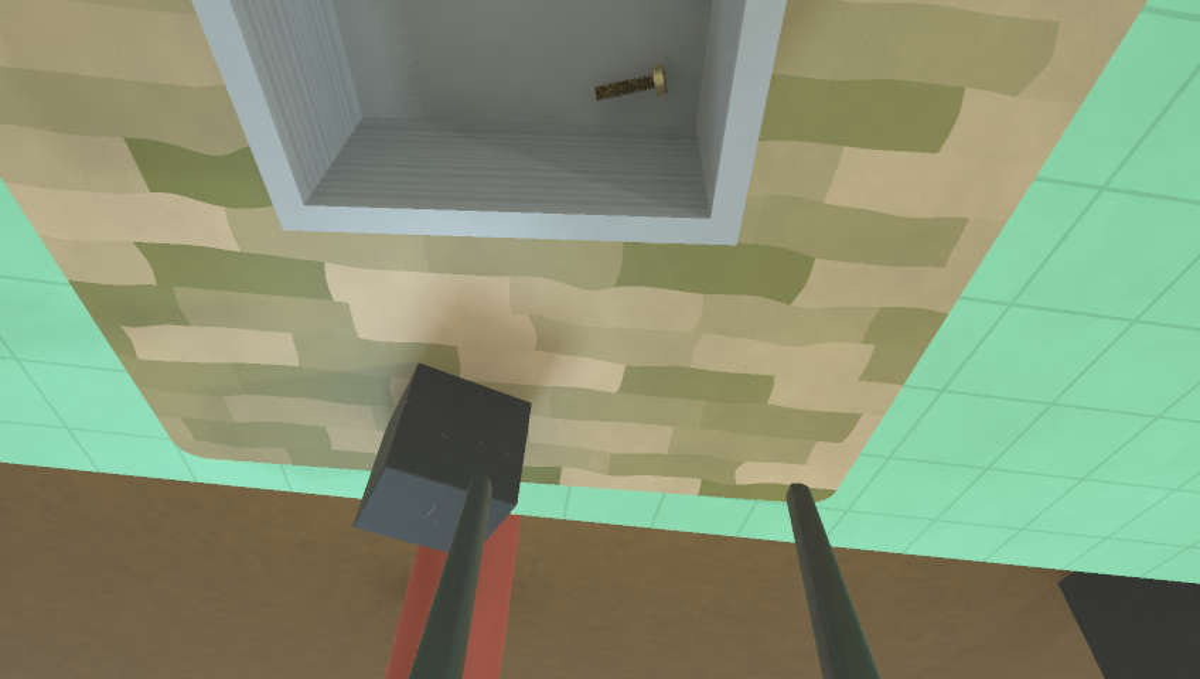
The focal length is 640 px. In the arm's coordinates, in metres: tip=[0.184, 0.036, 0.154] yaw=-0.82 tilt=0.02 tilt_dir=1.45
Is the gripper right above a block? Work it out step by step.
Block: at (443, 459)
Going straight down, the gripper lands at: (636, 239)
Error right in the picture ≈ -0.066 m
Error up in the picture ≈ -0.070 m
Picture right, in the arm's axes = (cos(yaw), sin(yaw)) = (cos(-0.82), sin(-0.82)) = (0.682, -0.731)
Picture up, in the arm's axes = (-sin(yaw), cos(yaw)) = (0.731, 0.682)
Move = error right · picture right + error up · picture up = -0.066 · (0.682, -0.731) + (-0.070) · (0.731, 0.682) = (-0.096, 0.001) m
Goal = tip + move = (0.184, 0.036) + (-0.096, 0.001) = (0.088, 0.037) m
Length of the move = √((-0.096)² + 0.001²) = 0.096 m
Lined up (within 0.02 m)? 0.096 ≥ 0.02, so no
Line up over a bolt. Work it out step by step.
Bolt: at (634, 85)
Going straight down, the gripper lands at: (636, 239)
Error right in the picture ≈ -0.003 m
Error up in the picture ≈ 0.054 m
Picture right, in the arm's axes = (cos(yaw), sin(yaw)) = (cos(-0.82), sin(-0.82)) = (0.682, -0.731)
Picture up, in the arm's axes = (-sin(yaw), cos(yaw)) = (0.731, 0.682)
Move = error right · picture right + error up · picture up = -0.003 · (0.682, -0.731) + 0.054 · (0.731, 0.682) = (0.037, 0.039) m
Goal = tip + move = (0.184, 0.036) + (0.037, 0.039) = (0.221, 0.075) m
Length of the move = √(0.037² + 0.039²) = 0.054 m
Lined up to begin with (within 0.02 m)? 0.054 ≥ 0.02, so no
